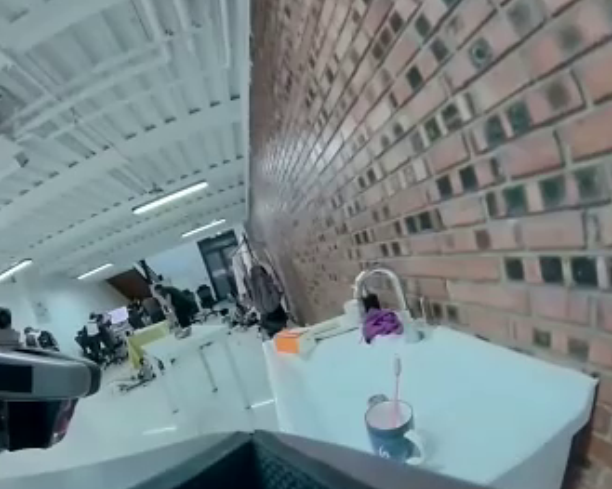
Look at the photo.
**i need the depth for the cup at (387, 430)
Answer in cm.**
In this image, the depth of the cup at (387, 430) is roughly 35.6 cm.

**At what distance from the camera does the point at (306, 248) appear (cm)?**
Looking through the camera, the point at (306, 248) is about 215.5 cm away.

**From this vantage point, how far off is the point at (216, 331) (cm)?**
Looking through the camera, the point at (216, 331) is about 217.6 cm away.

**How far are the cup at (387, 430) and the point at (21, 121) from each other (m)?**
As the crow flies, the cup at (387, 430) to the point at (21, 121) is 2.654 m.

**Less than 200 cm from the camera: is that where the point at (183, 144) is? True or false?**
false

